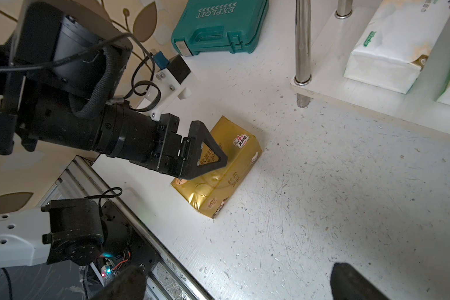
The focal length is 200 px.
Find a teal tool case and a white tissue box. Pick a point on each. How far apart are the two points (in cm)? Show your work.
Teal tool case: at (220, 23), depth: about 49.5 cm
White tissue box: at (394, 46), depth: about 26.1 cm
Gap in the image plane: about 31.2 cm
Depth gap = 49.5 - 26.1 = 23.4 cm
Total distance = sqrt(gap in the image plane^2 + depth gap^2) = sqrt(31.2^2 + 23.4^2) = 39.0 cm
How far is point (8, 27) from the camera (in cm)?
37.8
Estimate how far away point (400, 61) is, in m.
0.255
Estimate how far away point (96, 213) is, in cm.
32.4
